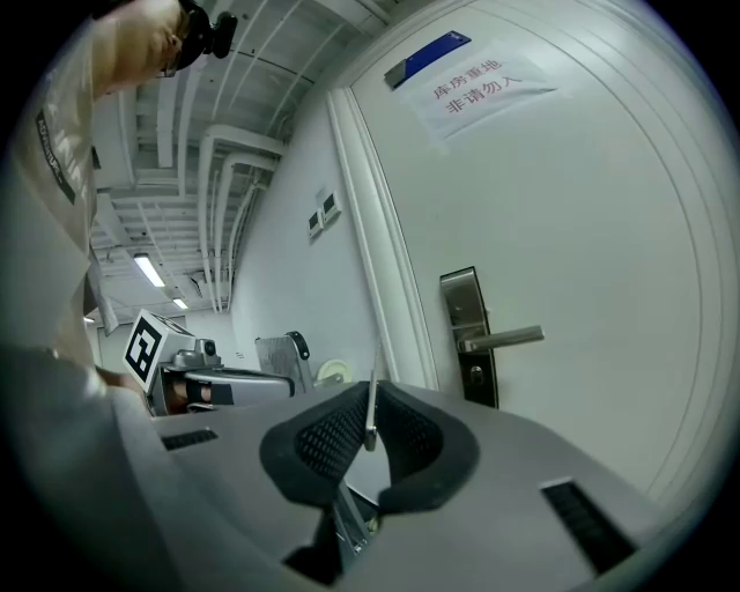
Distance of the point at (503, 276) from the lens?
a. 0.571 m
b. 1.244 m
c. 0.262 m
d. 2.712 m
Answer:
c
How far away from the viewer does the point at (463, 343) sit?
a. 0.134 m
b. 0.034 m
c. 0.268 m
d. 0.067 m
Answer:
c
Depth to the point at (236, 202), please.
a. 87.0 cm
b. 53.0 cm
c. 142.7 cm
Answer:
c
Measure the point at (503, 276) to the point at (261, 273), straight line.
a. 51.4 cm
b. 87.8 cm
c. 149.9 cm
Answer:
c
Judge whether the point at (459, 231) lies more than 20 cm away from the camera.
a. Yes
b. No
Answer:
a
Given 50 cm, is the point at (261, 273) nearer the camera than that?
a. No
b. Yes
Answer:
a
